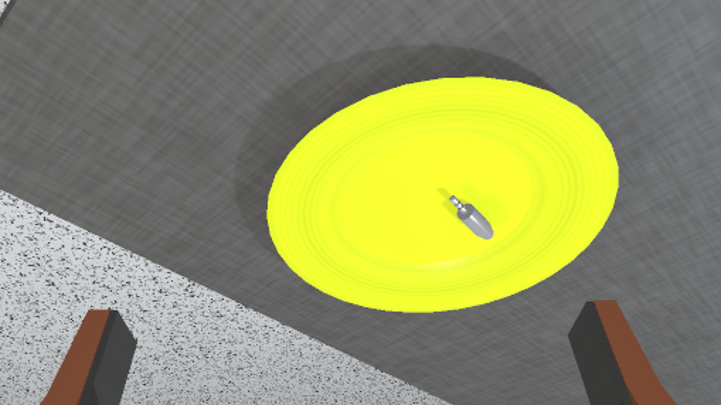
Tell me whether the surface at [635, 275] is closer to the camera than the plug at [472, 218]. no
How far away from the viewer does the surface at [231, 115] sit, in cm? The camera is 24.1 cm from the surface at [231, 115].
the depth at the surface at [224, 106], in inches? The surface at [224, 106] sits about 9.4 in away.
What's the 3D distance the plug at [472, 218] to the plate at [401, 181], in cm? It comes to 4.3 cm.
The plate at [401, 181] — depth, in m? Approximately 0.271 m.
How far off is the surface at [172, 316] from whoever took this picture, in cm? Approximately 179.1 cm.
